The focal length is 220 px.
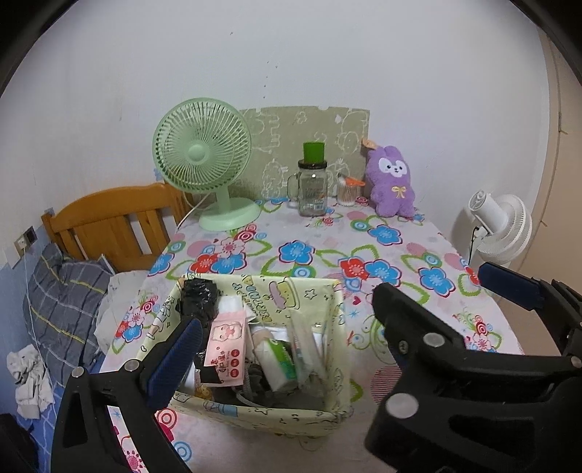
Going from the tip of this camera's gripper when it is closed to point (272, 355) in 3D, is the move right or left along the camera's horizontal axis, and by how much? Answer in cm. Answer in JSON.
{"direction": "left", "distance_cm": 2.0}

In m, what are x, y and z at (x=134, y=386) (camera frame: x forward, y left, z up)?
(0.052, 0.055, -0.046)

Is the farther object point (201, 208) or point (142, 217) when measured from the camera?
point (142, 217)

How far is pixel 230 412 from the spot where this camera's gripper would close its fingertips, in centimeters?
9.5

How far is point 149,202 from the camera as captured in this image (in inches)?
24.93

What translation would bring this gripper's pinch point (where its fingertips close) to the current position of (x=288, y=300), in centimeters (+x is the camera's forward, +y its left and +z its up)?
(13.3, 0.5, -2.0)

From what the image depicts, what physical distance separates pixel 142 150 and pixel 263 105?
418mm

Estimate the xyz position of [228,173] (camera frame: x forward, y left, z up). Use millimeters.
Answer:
(444, 139, 175)

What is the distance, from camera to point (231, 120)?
371mm

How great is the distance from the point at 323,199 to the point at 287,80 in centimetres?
36.3

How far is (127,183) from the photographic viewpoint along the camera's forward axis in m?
0.608

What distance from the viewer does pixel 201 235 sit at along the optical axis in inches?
20.99

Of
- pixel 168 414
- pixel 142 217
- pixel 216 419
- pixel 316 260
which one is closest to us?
pixel 216 419

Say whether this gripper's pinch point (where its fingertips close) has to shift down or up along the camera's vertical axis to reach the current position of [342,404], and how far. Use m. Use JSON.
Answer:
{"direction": "down", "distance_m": 0.078}

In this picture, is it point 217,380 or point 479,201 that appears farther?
point 479,201

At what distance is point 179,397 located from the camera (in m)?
0.136

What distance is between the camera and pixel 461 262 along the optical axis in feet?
1.336

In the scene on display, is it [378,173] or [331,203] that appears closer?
[378,173]

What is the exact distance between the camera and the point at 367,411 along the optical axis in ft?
0.669

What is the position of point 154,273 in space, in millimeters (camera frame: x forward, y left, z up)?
(417, 301, -42)

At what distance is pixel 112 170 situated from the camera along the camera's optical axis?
0.570m

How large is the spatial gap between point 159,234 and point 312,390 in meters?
0.759

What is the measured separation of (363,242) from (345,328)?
1.036 feet

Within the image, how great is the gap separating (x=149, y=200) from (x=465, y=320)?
35.50 inches

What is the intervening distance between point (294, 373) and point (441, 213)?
0.848m

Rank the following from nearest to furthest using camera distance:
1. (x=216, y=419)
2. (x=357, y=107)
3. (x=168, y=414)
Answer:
1. (x=216, y=419)
2. (x=168, y=414)
3. (x=357, y=107)

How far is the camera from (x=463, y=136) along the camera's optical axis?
21.58 inches
